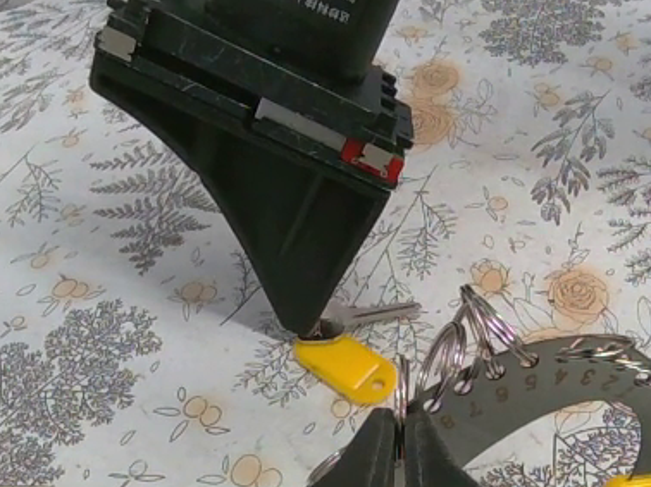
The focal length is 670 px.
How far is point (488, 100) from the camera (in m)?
0.372
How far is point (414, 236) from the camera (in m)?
0.314
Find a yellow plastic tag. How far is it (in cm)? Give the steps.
Pixel: (343, 360)
Opposite edges: (331, 385), (360, 343)
Size in pixels = √((360 - 331)² + (385 - 343)²) = 51 px
Physical size ≈ 2.2 cm
Distance from the camera = focal length × physical size / size in pixels = 670 × 2.2 / 51 = 28.9 cm
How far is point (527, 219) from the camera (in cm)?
31.9
